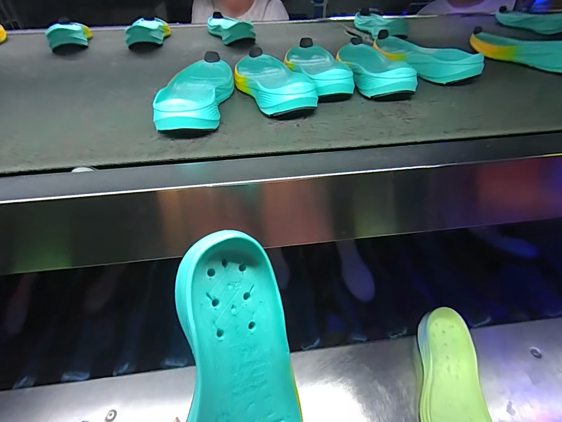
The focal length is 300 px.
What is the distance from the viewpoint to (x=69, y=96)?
1.507ft

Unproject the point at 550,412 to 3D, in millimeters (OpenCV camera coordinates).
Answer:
(454, 339, 499)

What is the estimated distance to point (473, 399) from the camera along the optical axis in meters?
0.49

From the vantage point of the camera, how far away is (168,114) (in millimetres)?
321

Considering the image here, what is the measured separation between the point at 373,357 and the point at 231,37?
73.6 cm

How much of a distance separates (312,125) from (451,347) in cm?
49.2

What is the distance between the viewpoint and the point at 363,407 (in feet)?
1.64

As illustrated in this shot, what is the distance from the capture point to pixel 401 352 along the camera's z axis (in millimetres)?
582

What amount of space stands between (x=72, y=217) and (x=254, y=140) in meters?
0.42

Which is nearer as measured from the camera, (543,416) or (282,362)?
(282,362)

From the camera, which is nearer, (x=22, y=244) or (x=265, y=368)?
(x=265, y=368)

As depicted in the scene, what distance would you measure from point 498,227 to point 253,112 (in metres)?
0.74

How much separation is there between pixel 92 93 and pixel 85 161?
0.720 ft

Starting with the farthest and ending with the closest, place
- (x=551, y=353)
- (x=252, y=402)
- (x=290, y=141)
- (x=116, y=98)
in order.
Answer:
1. (x=551, y=353)
2. (x=116, y=98)
3. (x=290, y=141)
4. (x=252, y=402)

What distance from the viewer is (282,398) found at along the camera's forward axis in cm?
22.7

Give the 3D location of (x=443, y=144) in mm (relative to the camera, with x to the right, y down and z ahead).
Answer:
(180, -74, 328)

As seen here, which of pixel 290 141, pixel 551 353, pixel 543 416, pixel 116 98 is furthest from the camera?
pixel 551 353

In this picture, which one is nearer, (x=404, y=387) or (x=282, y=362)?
(x=282, y=362)

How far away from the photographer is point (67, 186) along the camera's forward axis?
27.2cm

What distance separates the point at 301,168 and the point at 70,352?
0.65 metres

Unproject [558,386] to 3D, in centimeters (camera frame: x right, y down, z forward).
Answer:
(49.3, 31.1, 52.6)

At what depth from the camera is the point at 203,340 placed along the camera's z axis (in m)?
0.21

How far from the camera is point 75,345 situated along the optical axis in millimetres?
612
